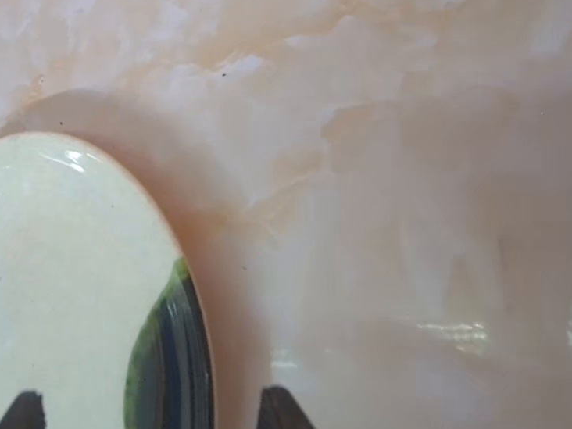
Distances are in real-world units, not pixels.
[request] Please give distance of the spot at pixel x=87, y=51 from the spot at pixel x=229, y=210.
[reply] about 8.3 cm
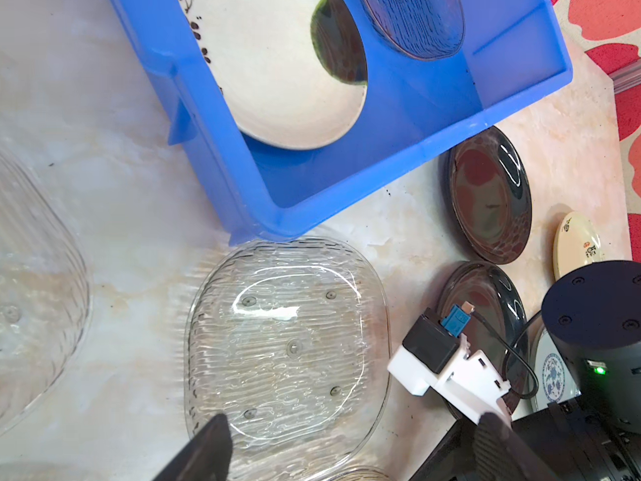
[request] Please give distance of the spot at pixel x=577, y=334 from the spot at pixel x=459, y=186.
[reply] about 21.2 cm
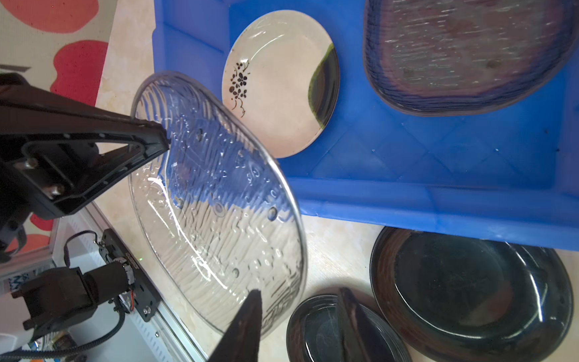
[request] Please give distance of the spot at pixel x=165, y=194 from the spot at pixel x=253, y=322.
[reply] about 13.7 cm
